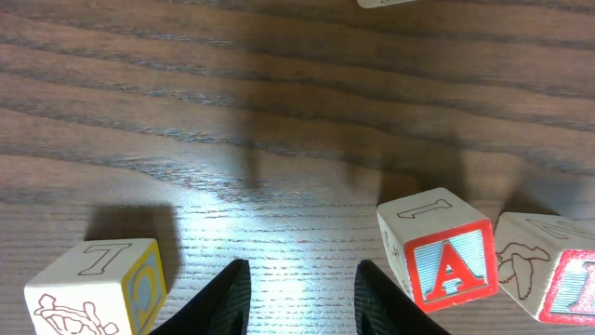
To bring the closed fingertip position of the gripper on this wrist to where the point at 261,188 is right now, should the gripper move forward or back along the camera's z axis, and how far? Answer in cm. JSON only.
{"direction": "forward", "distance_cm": 2.4}

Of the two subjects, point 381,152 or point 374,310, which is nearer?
point 374,310

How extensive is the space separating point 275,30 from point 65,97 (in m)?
0.078

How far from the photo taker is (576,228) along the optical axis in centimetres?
11.8

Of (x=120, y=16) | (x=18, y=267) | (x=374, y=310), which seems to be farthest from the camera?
(x=18, y=267)

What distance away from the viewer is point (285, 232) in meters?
0.125

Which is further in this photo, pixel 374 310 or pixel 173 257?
pixel 173 257

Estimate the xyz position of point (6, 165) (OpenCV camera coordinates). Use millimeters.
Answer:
(-109, -1, 111)

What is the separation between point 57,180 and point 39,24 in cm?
5.5

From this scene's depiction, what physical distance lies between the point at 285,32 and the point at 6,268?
146mm

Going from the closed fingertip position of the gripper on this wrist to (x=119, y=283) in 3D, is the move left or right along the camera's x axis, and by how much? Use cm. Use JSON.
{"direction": "left", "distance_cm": 5.6}

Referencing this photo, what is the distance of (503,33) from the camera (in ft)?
0.353

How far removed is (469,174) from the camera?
4.80 inches

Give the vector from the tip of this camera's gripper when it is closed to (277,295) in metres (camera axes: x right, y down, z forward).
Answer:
(-0.009, 0.023, 0.038)

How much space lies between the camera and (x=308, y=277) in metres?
0.131

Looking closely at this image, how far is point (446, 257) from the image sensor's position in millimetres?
98

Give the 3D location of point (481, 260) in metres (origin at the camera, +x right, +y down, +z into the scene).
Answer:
(0.060, 0.030, 0.099)

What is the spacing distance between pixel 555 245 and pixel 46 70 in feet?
0.609

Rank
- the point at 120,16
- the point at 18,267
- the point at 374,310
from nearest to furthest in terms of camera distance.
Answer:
the point at 374,310, the point at 120,16, the point at 18,267

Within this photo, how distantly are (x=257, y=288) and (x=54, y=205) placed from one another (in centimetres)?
8.7

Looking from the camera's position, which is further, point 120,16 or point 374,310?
point 120,16

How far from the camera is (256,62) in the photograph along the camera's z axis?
0.348ft

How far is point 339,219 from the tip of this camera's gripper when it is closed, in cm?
3.6

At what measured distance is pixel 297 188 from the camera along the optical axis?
0.120 m

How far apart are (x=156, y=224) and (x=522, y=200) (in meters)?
0.152

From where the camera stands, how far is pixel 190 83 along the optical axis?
107mm

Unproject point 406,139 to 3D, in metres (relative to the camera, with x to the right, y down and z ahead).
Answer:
(0.041, -0.011, 0.117)
